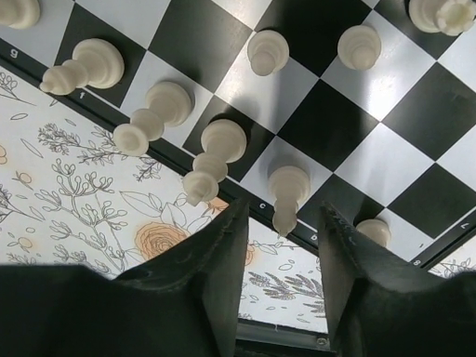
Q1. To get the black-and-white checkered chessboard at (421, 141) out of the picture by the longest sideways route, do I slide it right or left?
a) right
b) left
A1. b) left

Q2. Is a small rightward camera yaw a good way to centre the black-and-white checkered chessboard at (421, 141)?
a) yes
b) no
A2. a) yes

